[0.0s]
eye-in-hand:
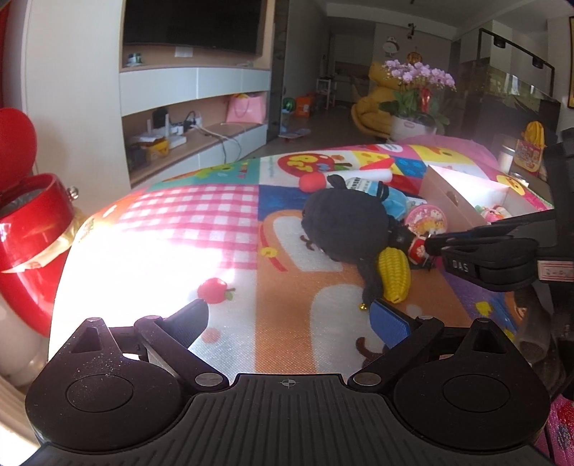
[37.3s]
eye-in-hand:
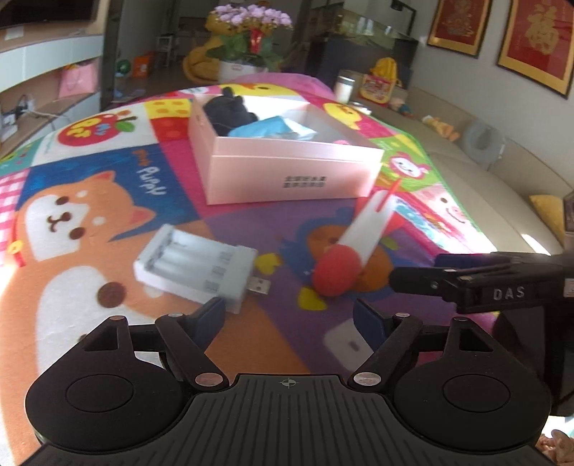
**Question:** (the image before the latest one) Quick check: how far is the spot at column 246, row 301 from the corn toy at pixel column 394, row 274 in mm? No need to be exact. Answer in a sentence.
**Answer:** From the spot at column 246, row 301 to the corn toy at pixel column 394, row 274 it is 129 millimetres.

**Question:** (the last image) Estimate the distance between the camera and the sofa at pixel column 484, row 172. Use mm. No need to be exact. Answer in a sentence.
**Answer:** The sofa at pixel column 484, row 172 sits 1254 millimetres from the camera.

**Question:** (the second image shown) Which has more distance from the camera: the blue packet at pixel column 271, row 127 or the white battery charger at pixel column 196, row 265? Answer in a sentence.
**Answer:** When the white battery charger at pixel column 196, row 265 and the blue packet at pixel column 271, row 127 are compared by camera distance, the farther is the blue packet.

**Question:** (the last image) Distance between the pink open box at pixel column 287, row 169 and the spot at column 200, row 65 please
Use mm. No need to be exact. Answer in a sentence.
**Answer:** A string stretched from the pink open box at pixel column 287, row 169 to the spot at column 200, row 65 would measure 1858 millimetres.

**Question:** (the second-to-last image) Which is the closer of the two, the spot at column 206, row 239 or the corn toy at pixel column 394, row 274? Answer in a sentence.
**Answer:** Depth-wise, of the spot at column 206, row 239 and the corn toy at pixel column 394, row 274, the nearer is the corn toy at pixel column 394, row 274.

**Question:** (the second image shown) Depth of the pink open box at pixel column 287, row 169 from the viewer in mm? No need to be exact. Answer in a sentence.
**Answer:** Measured from the camera, the pink open box at pixel column 287, row 169 is 252 millimetres away.

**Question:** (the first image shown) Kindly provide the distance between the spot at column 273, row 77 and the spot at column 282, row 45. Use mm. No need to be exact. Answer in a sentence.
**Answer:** A string stretched from the spot at column 273, row 77 to the spot at column 282, row 45 would measure 404 millimetres.

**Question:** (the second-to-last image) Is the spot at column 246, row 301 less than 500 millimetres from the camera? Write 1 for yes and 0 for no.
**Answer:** 1

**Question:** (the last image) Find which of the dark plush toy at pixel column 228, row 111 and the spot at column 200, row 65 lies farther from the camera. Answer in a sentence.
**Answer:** When the dark plush toy at pixel column 228, row 111 and the spot at column 200, row 65 are compared by camera distance, the farther is the spot at column 200, row 65.

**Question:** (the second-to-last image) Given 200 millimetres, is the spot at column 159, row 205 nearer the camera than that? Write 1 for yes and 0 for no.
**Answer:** 0

